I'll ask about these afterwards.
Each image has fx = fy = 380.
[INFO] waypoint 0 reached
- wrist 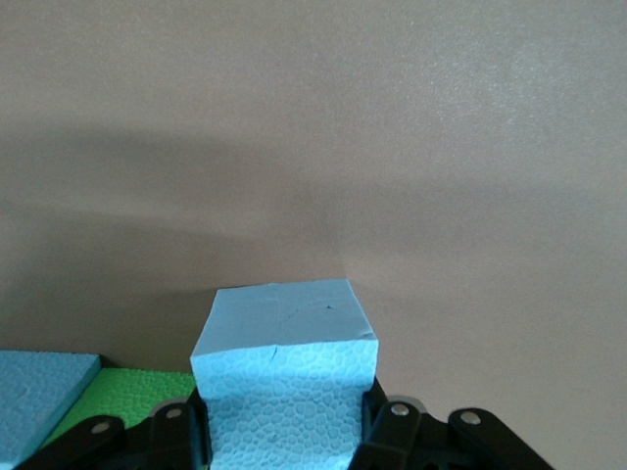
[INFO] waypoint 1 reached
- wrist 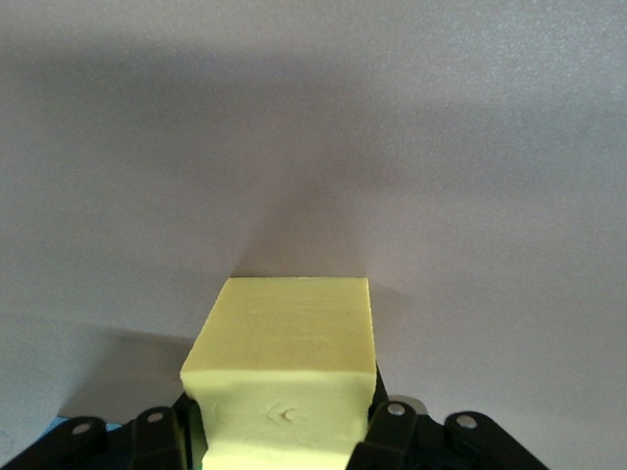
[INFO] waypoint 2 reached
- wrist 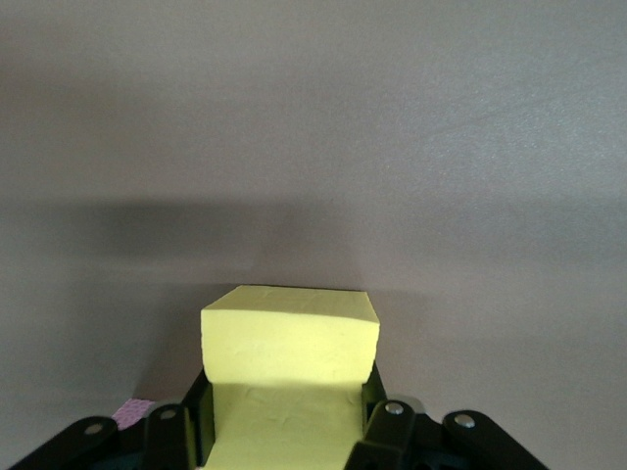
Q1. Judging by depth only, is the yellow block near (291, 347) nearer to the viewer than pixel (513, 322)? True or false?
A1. true

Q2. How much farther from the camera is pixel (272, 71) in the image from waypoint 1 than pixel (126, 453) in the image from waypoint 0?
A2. 31 mm

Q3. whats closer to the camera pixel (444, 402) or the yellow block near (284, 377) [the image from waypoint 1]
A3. the yellow block near (284, 377)

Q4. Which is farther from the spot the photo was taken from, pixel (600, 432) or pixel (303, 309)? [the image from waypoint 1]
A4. pixel (600, 432)

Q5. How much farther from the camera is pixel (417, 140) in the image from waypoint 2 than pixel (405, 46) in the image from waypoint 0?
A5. 31 mm

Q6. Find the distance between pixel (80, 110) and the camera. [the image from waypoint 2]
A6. 191 mm

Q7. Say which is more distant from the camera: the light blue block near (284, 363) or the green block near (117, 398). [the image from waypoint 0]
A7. the green block

